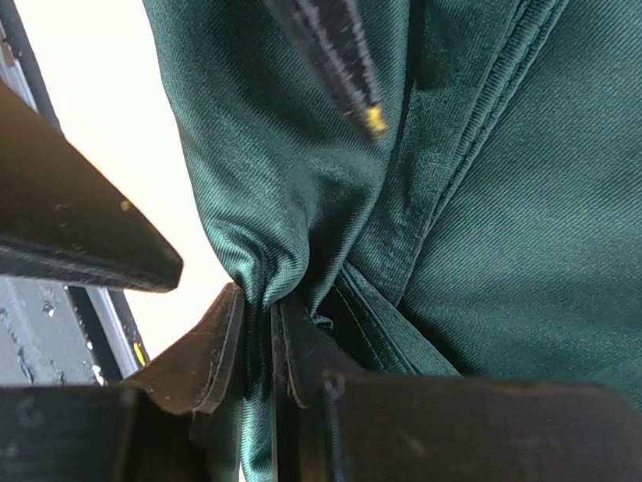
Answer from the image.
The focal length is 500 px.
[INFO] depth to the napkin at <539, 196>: 0.114m
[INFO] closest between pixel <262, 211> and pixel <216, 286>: pixel <262, 211>
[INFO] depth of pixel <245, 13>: 0.113m
